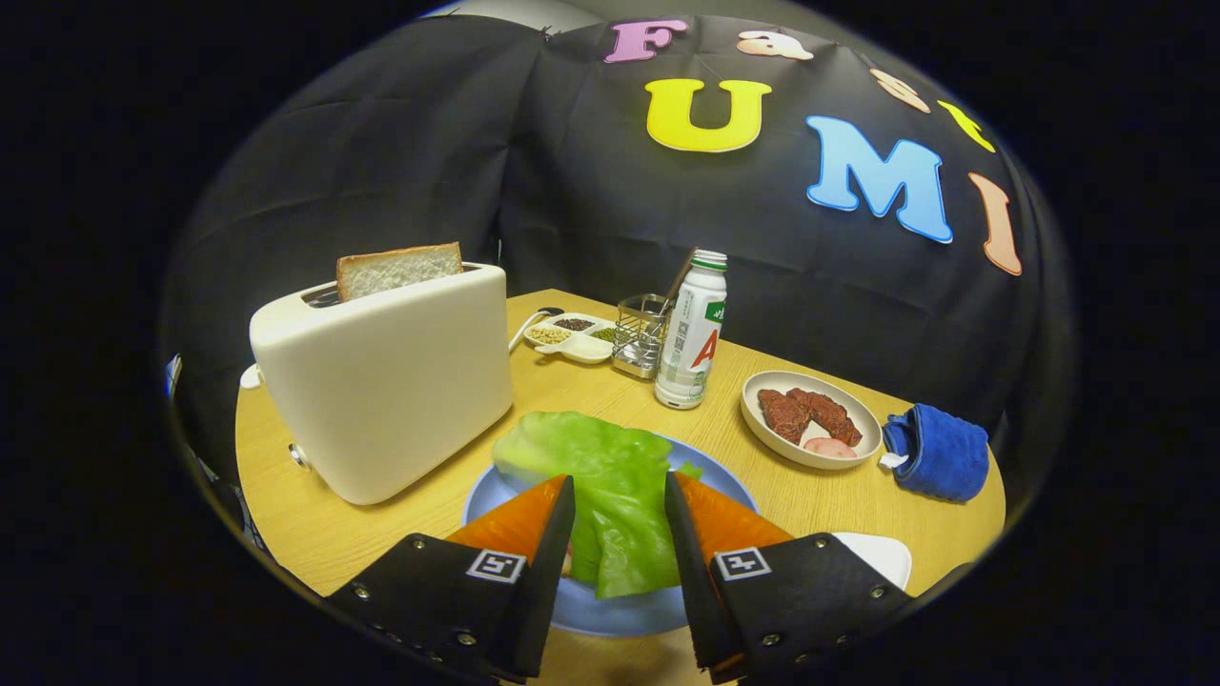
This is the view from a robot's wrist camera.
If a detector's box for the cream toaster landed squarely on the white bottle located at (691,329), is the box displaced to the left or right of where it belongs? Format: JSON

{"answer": "right"}

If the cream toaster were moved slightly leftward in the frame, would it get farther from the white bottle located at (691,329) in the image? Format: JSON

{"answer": "yes"}

